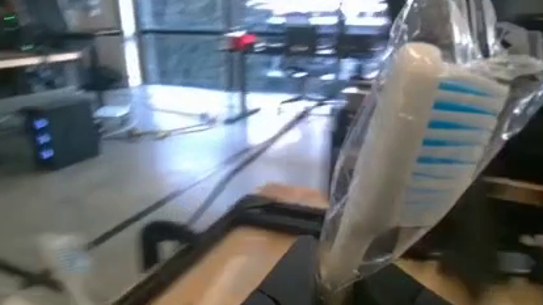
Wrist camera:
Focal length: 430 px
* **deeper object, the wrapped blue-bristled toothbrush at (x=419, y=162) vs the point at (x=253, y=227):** point at (x=253, y=227)
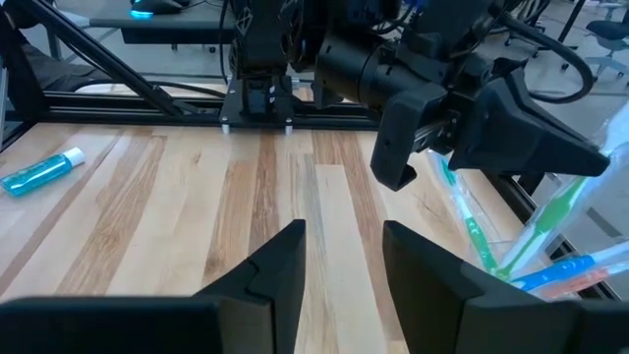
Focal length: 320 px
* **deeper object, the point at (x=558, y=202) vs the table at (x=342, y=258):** table at (x=342, y=258)
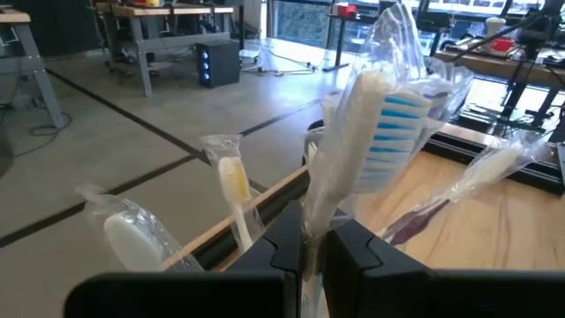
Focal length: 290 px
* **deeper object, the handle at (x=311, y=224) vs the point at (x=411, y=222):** point at (x=411, y=222)
